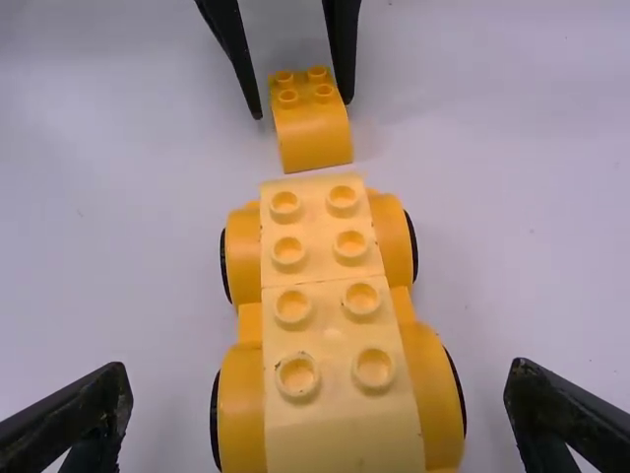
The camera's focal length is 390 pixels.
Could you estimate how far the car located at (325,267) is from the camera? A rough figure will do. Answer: approx. 0.10 m
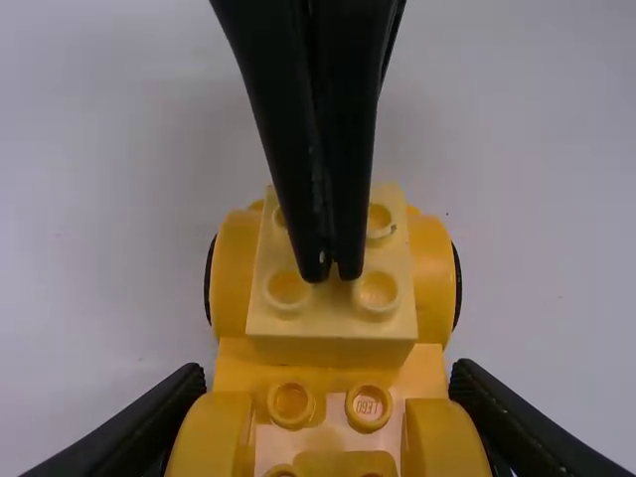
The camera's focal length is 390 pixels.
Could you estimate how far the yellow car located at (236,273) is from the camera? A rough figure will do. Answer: approx. 0.09 m
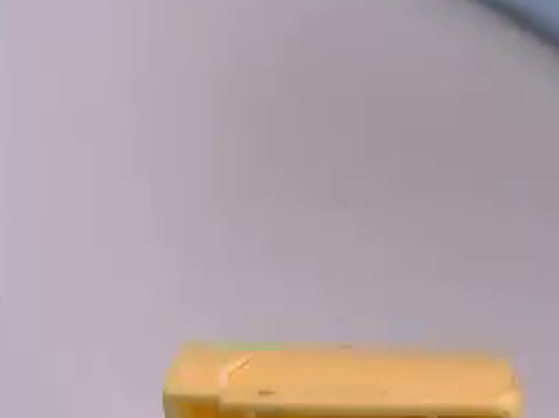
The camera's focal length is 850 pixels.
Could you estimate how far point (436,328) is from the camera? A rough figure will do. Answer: approx. 0.36 m
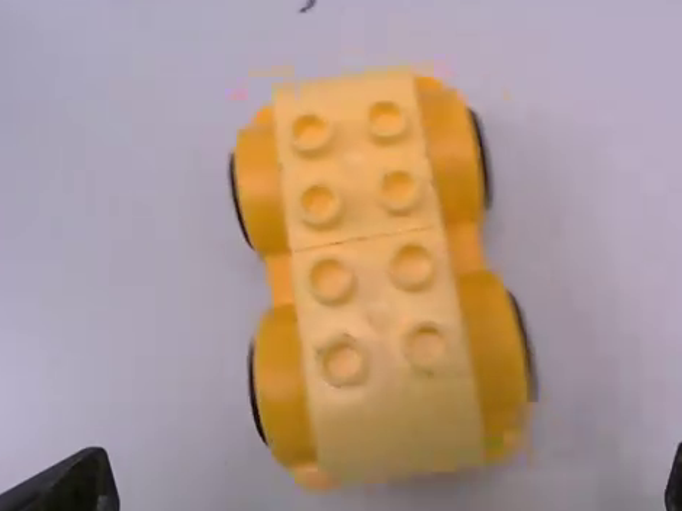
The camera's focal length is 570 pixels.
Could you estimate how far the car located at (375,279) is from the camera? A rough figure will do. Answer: approx. 0.11 m
